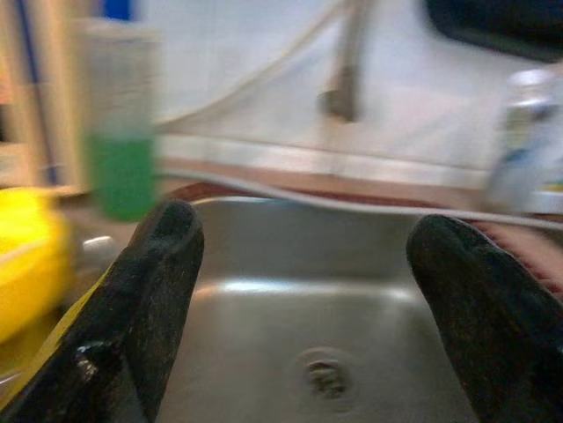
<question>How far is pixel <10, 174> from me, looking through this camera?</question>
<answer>0.308 meters</answer>
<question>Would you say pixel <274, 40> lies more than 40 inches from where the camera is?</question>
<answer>nope</answer>
